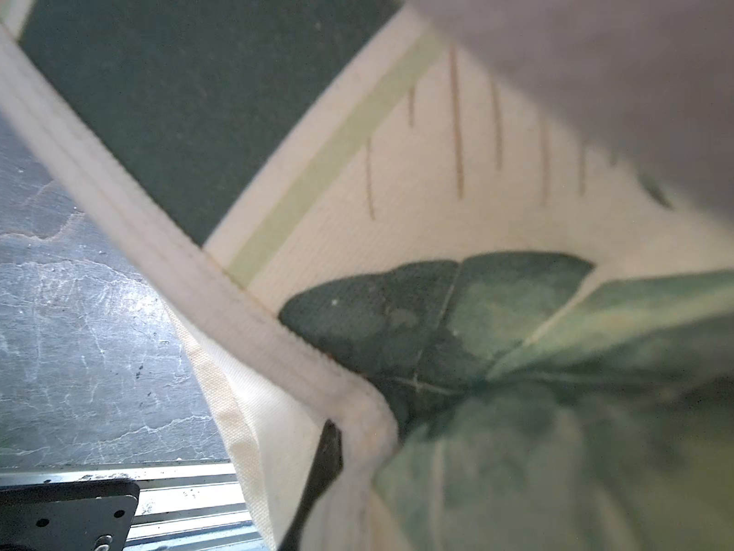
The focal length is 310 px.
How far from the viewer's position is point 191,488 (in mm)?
237

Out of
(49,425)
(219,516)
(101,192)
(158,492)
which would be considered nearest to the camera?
(101,192)

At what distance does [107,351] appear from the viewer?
0.589 feet

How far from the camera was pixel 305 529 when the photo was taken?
6.3cm

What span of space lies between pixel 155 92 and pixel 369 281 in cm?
5.5

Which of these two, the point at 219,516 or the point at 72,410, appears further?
the point at 219,516

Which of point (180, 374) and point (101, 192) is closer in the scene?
point (101, 192)

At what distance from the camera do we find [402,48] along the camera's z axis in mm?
54

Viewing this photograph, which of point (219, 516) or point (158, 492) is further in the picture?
point (219, 516)

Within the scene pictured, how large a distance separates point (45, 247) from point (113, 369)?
78mm

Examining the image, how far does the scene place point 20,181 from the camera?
139 mm

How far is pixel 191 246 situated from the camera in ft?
0.19

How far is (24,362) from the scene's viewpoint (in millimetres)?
160

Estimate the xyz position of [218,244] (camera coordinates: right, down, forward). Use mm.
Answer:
(-30, -6, 59)

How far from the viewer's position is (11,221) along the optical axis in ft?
0.47

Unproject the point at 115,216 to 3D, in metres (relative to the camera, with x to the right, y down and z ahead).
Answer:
(-0.050, -0.011, 0.057)

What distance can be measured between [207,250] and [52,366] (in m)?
0.20

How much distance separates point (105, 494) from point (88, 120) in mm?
247

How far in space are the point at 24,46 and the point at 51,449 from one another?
0.742 feet

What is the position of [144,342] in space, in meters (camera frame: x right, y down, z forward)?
(-0.144, 0.040, 0.189)

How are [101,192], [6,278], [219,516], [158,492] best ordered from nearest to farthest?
[101,192], [6,278], [158,492], [219,516]

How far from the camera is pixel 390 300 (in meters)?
0.06
